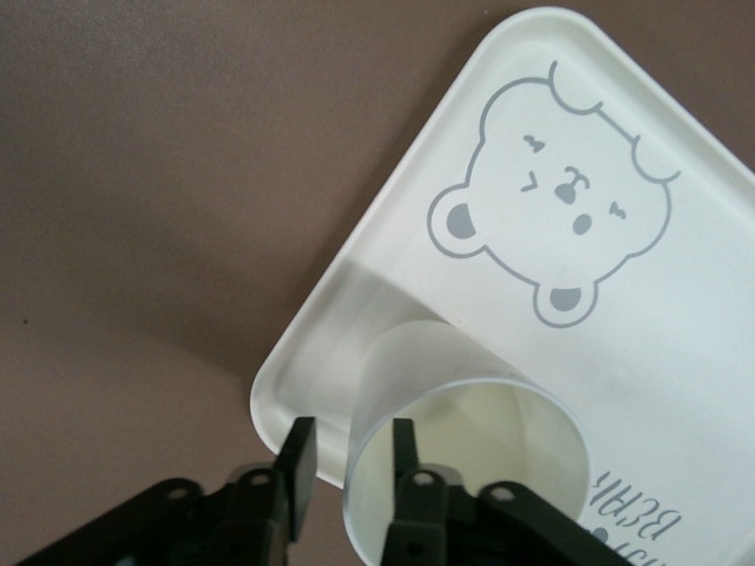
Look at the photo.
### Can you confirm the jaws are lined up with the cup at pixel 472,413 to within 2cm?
no

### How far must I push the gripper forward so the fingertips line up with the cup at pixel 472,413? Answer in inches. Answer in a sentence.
Along the gripper's pointing direction, the cup at pixel 472,413 lies ahead of the fingertips by 1.8in.

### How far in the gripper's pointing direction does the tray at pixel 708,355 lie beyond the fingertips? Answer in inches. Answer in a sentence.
The approach-axis offset between the TCP and the tray at pixel 708,355 is 2.6in.

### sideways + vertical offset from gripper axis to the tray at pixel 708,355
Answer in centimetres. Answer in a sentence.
In the end effector's frame, pointing the fingers straight at the tray at pixel 708,355 calls for a shift of 17.6cm right and 2.2cm up.

